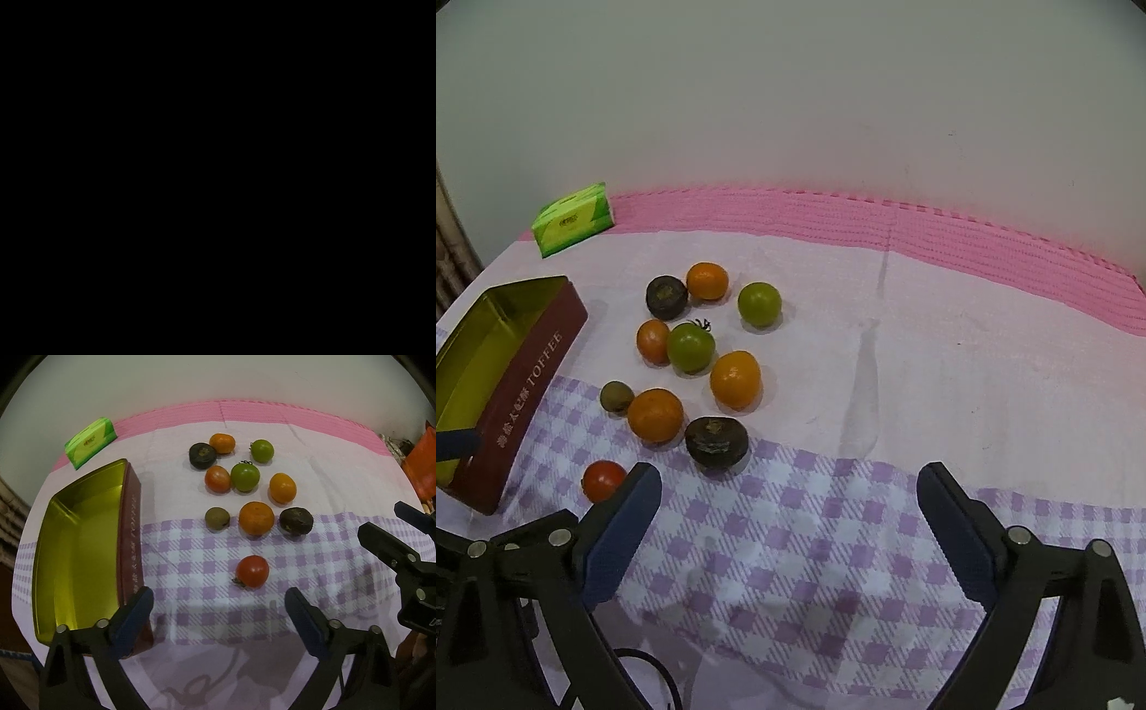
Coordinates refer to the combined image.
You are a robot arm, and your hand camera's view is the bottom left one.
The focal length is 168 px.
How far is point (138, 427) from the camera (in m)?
0.310
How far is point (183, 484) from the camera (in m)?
0.217
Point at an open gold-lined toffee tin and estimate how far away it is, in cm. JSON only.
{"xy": [76, 546], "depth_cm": 18.2}
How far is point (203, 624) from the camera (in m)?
0.146
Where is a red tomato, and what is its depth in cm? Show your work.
Pixel: (252, 571)
Edges: (246, 588), (257, 555)
Span in the image = sqrt((257 - 246)**2 + (588 - 555)**2) = 35 px
Physical span ~ 3.1 cm
Distance = focal length * physical span / span in the image = 168 * 3.1 / 35 = 14.9 cm
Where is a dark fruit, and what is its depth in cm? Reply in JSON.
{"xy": [296, 521], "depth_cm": 16.0}
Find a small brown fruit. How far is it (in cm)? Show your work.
Pixel: (217, 519)
Edges: (204, 519), (230, 519)
Span in the image = 230 - 204 = 26 px
Physical span ~ 2.7 cm
Distance = focal length * physical span / span in the image = 168 * 2.7 / 26 = 17.4 cm
